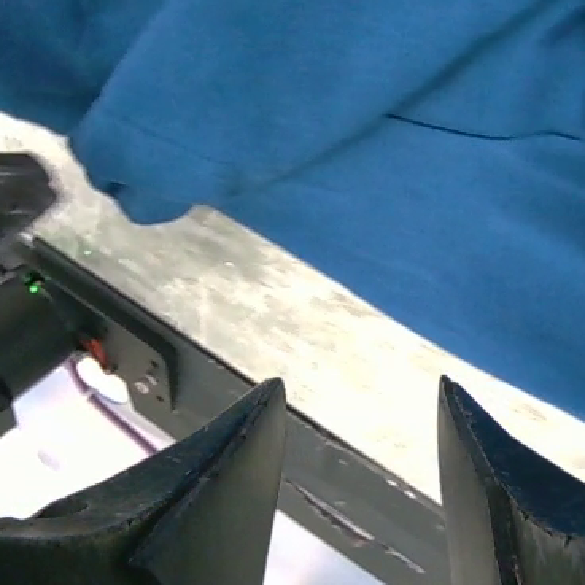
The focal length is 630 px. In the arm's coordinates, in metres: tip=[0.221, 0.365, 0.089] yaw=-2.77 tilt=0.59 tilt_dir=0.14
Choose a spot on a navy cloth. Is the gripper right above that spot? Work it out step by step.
Navy cloth: pixel (582, 154)
Going straight down, the gripper lands at: (485, 249)
Error right in the image ≈ 0.024 m
Error up in the image ≈ 0.041 m
Image right, in the arm's axes = (cos(yaw), sin(yaw)) = (cos(-2.77), sin(-2.77)) = (-0.932, -0.363)
Image up, in the arm's axes = (-sin(yaw), cos(yaw)) = (0.363, -0.932)
Move = error right × image right + error up × image up = 0.024 × (-0.932, -0.363) + 0.041 × (0.363, -0.932) = (-0.007, -0.047) m
New position = tip + move = (0.221, 0.365) + (-0.007, -0.047) = (0.214, 0.318) m
Length of the move = √((-0.007)² + (-0.047)²) = 0.048 m
Lined up (within 0.02 m)? 0.048 ≥ 0.02, so no
